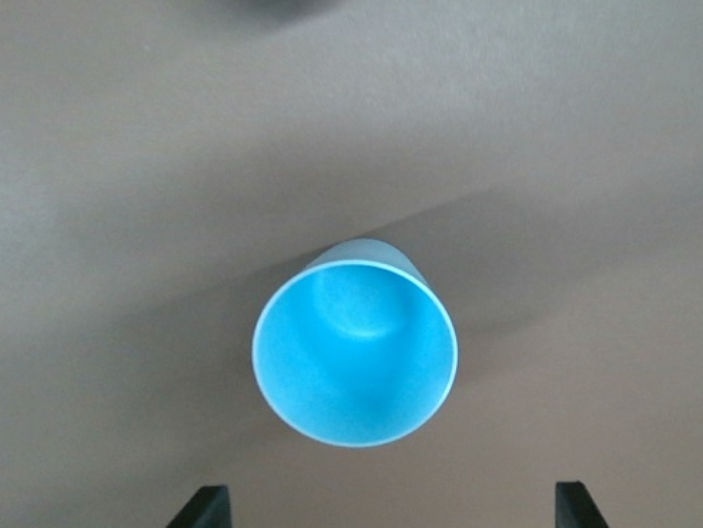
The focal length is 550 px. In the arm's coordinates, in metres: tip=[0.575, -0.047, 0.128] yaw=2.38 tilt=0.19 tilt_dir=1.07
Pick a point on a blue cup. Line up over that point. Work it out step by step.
Blue cup: at (357, 350)
Where the gripper would land: (395, 347)
Error right in the picture: about -0.019 m
Error up in the picture: about -0.006 m
Picture right, in the arm's axes = (cos(yaw), sin(yaw)) = (cos(2.38), sin(2.38)) = (-0.724, 0.690)
Picture up, in the arm's axes = (-sin(yaw), cos(yaw)) = (-0.690, -0.724)
Move = error right * picture right + error up * picture up = -0.019 * (-0.724, 0.690) + (-0.006) * (-0.690, -0.724) = (0.018, -0.009) m
Goal = tip + move = (0.575, -0.047) + (0.018, -0.009) = (0.593, -0.056) m
Distance to move = sqrt(0.018^2 + (-0.009)^2) = 0.02012 m
Already lined up (within 0.02 m)? 0.02012 >= 0.02, so no
